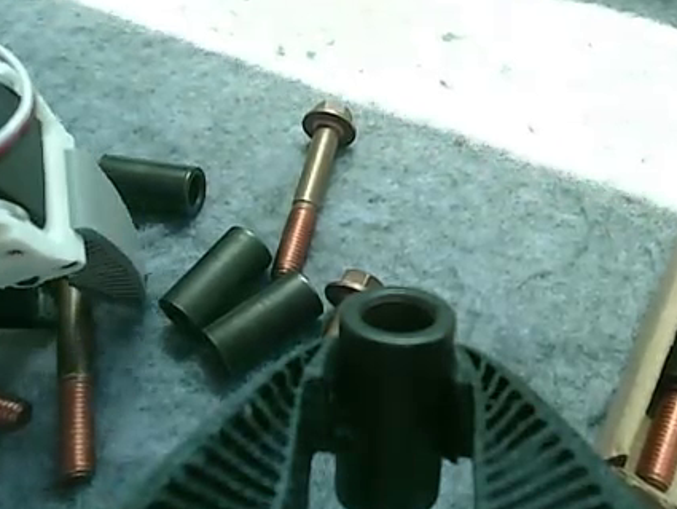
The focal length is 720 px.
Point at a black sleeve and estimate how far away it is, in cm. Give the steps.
Pixel: (394, 439)
Endpoints: (330, 404), (453, 404)
Size in pixels = 453 - 330 = 123 px
Actual size ≈ 2.0 cm
Distance from the camera = focal length * actual size / size in pixels = 720 * 2.0 / 123 = 11.7 cm
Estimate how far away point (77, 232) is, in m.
0.18
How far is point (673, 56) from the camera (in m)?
0.33
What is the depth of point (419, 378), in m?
0.11
